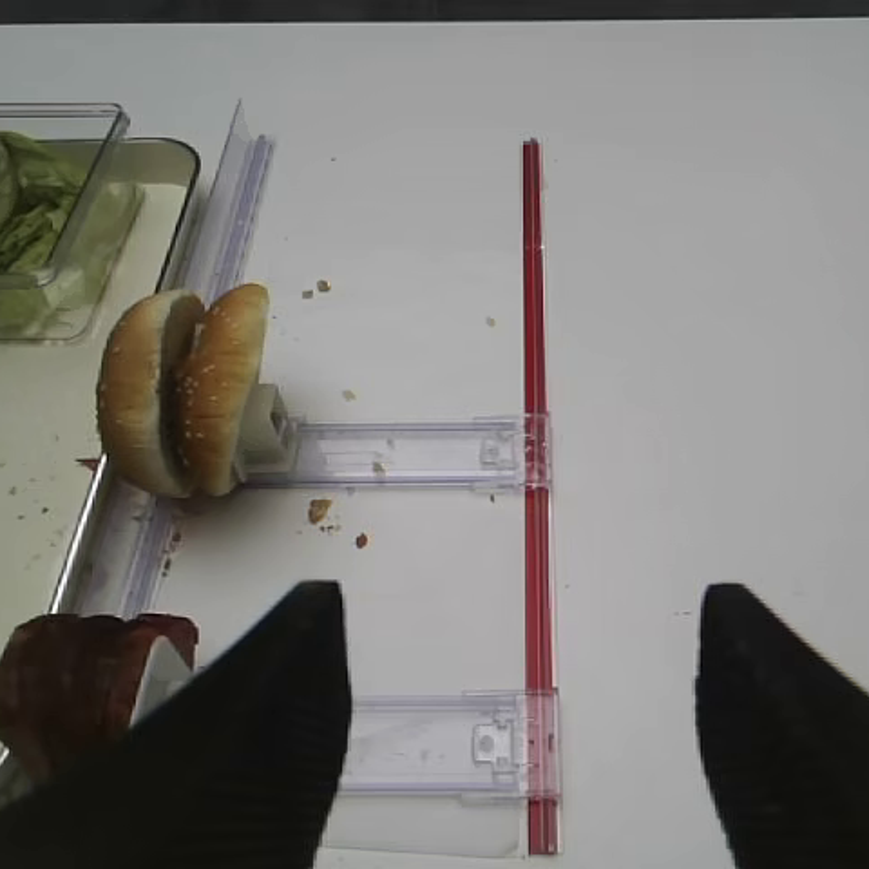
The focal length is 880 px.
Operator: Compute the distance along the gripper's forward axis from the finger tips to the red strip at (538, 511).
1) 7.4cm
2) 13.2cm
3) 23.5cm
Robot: 3
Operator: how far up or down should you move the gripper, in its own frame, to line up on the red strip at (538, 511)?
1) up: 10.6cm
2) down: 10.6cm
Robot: 2
